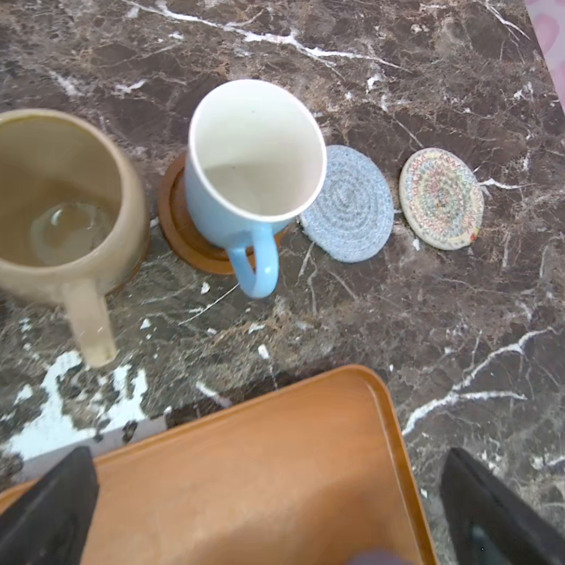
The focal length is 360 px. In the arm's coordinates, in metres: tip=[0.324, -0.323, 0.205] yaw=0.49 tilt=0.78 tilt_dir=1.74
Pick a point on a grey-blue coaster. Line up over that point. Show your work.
Grey-blue coaster: at (349, 219)
Going straight down, the gripper lands at: (183, 404)
Offset right in the image ≈ 0.144 m
Offset up in the image ≈ 0.150 m
Image right, in the arm's axes = (cos(yaw), sin(yaw)) = (cos(0.49), sin(0.49)) = (0.882, 0.471)
Image up, in the arm's axes = (-sin(yaw), cos(yaw)) = (-0.471, 0.882)
Move = offset right × image right + offset up × image up = 0.144 × (0.882, 0.471) + 0.150 × (-0.471, 0.882) = (0.056, 0.200) m
New position = tip + move = (0.324, -0.323) + (0.056, 0.200) = (0.380, -0.123) m
Distance to move = √(0.056² + 0.200²) = 0.208 m
Lined up already (within 0.02 m)? 0.208 ≥ 0.02, so no
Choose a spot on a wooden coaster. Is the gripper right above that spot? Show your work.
Wooden coaster: at (209, 258)
Going straight down, the gripper lands at: (183, 404)
Offset right in the image ≈ 0.013 m
Offset up in the image ≈ 0.104 m
Image right, in the arm's axes = (cos(yaw), sin(yaw)) = (cos(0.49), sin(0.49)) = (0.882, 0.471)
Image up, in the arm's axes = (-sin(yaw), cos(yaw)) = (-0.471, 0.882)
Move = offset right × image right + offset up × image up = 0.013 × (0.882, 0.471) + 0.104 × (-0.471, 0.882) = (-0.038, 0.098) m
New position = tip + move = (0.324, -0.323) + (-0.038, 0.098) = (0.286, -0.225) m
Distance to move = √((-0.038)² + 0.098²) = 0.105 m
Lined up (within 0.02 m)? 0.105 ≥ 0.02, so no
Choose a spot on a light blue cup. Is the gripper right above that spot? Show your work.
Light blue cup: at (255, 163)
Going straight down, the gripper lands at: (183, 404)
Offset right in the image ≈ 0.037 m
Offset up in the image ≈ 0.161 m
Image right, in the arm's axes = (cos(yaw), sin(yaw)) = (cos(0.49), sin(0.49)) = (0.882, 0.471)
Image up, in the arm's axes = (-sin(yaw), cos(yaw)) = (-0.471, 0.882)
Move = offset right × image right + offset up × image up = 0.037 × (0.882, 0.471) + 0.161 × (-0.471, 0.882) = (-0.043, 0.159) m
New position = tip + move = (0.324, -0.323) + (-0.043, 0.159) = (0.281, -0.164) m
Distance to move = √((-0.043)² + 0.159²) = 0.165 m
Lined up (within 0.02 m)? 0.165 ≥ 0.02, so no
